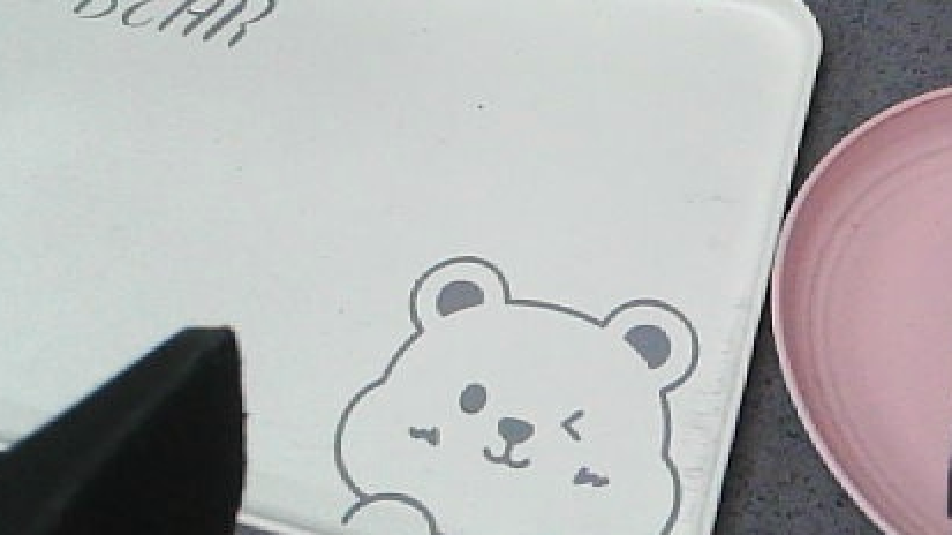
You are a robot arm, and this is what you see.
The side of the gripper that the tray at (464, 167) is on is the left.
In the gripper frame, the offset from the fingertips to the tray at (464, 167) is 2.1 inches left, 4.0 inches down and 12.1 inches forward.
